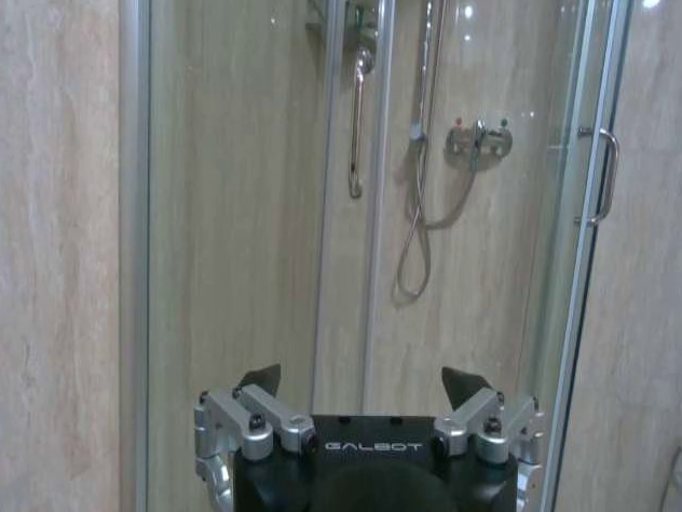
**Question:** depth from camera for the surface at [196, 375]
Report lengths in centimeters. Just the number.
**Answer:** 68.7

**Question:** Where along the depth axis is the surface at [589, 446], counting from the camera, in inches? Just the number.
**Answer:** 42.0

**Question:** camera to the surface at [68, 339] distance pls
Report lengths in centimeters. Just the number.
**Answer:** 52.4

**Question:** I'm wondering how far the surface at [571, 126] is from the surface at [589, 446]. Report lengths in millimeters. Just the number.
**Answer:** 719

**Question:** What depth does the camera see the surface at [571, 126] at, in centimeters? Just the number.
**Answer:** 102.3

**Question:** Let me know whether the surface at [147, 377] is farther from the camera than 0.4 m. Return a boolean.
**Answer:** true

